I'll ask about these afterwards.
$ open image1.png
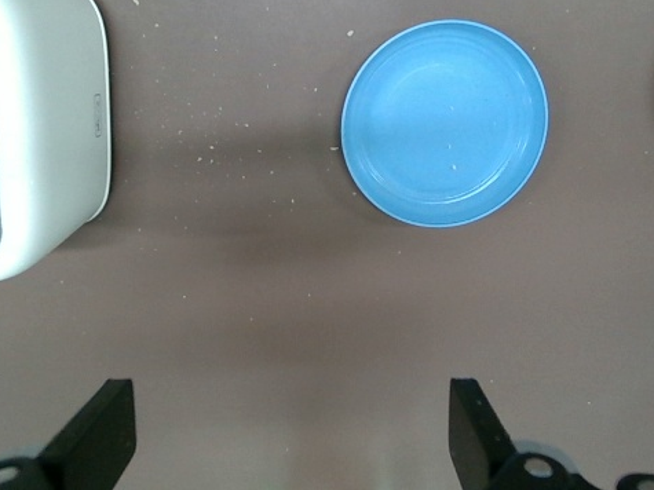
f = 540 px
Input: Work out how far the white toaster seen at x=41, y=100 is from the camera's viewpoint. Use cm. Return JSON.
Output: {"result_cm": 36.5}
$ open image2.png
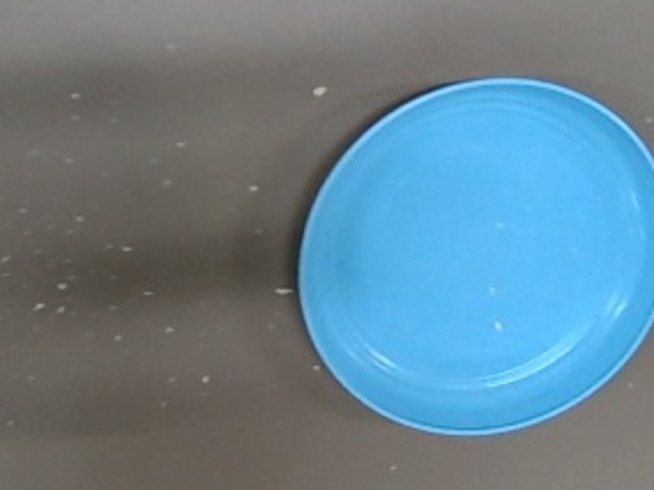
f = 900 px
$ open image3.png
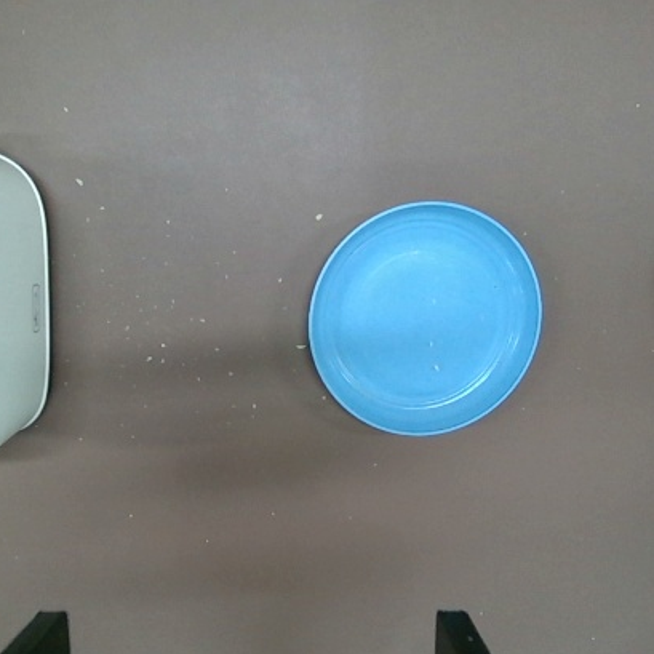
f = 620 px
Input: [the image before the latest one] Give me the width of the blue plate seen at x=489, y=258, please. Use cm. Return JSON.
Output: {"result_cm": 19.9}
